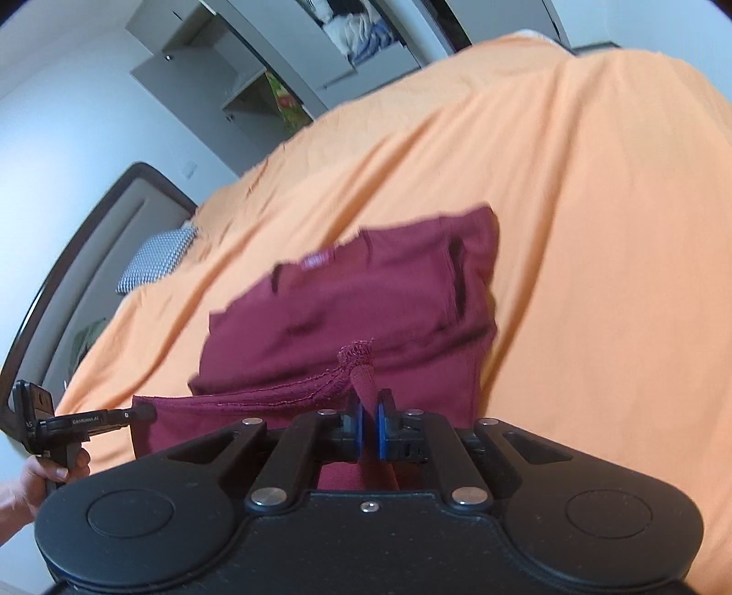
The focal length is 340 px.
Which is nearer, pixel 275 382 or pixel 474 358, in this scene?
pixel 474 358

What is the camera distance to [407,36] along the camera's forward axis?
180.1 centimetres

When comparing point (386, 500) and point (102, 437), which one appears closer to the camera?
point (386, 500)

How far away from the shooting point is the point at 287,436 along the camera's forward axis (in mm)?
82

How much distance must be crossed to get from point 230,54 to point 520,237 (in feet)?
11.928

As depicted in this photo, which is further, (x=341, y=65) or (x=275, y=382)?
(x=341, y=65)

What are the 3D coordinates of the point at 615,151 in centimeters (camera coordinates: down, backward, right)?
(-17.0, -25.8, 25.6)

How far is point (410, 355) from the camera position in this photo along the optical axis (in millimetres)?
291

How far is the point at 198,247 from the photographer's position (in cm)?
143.1

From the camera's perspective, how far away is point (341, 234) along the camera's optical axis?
1.570 ft

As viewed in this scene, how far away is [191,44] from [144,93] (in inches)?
34.39

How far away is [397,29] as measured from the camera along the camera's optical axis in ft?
5.686

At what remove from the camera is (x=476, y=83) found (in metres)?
0.795

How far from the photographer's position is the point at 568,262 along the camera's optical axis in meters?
0.248

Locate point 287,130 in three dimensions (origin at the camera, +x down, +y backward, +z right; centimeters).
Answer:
(-188.9, -309.2, -84.2)

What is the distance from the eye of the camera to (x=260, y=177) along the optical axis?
1.454 metres

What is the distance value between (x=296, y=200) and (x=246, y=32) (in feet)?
7.246

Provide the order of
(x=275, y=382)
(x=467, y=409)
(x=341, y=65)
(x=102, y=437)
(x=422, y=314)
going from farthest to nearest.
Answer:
(x=341, y=65) → (x=102, y=437) → (x=275, y=382) → (x=422, y=314) → (x=467, y=409)

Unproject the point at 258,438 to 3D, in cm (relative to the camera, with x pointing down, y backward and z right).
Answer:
(3.3, -8.2, -2.9)

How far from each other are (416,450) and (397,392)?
0.192 metres

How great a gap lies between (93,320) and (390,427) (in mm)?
1913

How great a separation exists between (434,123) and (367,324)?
13.64 inches

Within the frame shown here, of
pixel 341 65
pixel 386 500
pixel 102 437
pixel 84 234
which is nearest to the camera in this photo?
pixel 386 500
